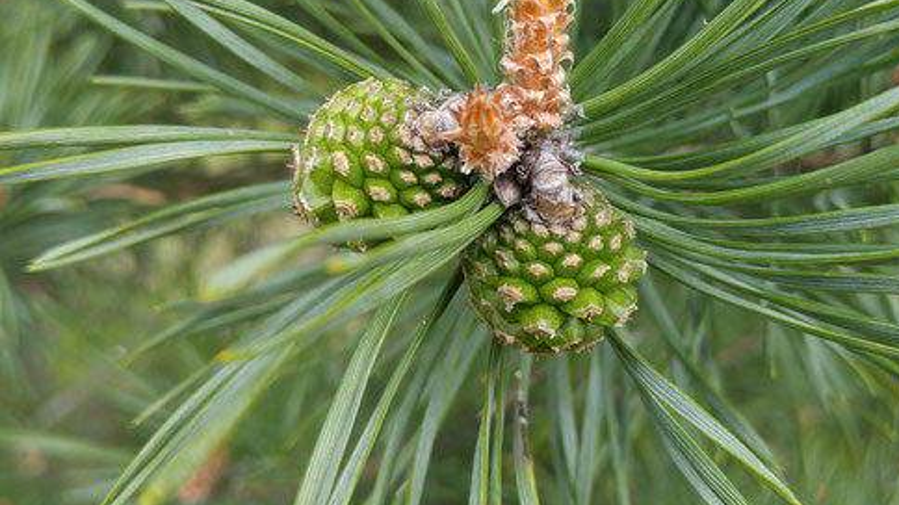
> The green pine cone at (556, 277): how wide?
22 millimetres
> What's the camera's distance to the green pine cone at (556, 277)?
Depth: 136 millimetres.
